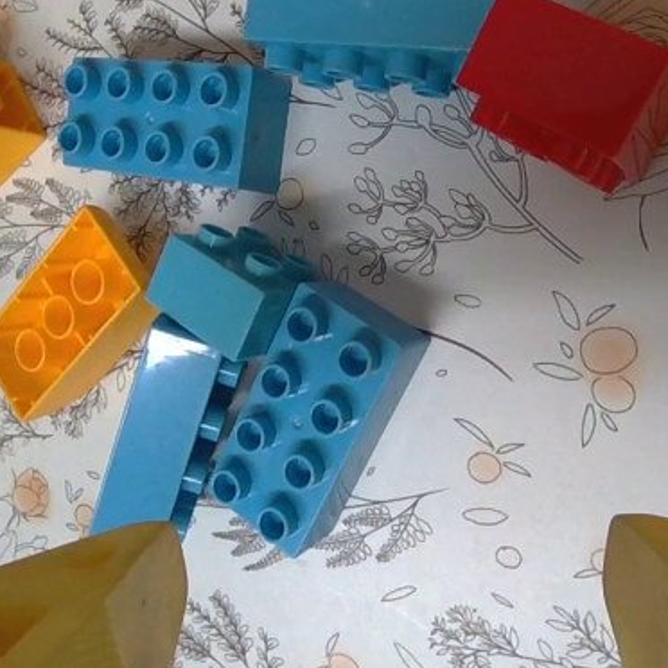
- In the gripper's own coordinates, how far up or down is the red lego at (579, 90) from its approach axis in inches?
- Approximately 2.0 inches up.
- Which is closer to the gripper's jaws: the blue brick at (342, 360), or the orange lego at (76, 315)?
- That would be the blue brick.
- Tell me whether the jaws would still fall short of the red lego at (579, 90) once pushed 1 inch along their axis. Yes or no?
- yes
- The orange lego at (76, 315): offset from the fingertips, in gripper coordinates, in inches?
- It's 3.5 inches left, 0.9 inches down and 4.4 inches forward.
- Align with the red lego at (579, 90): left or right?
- I'm going with right.
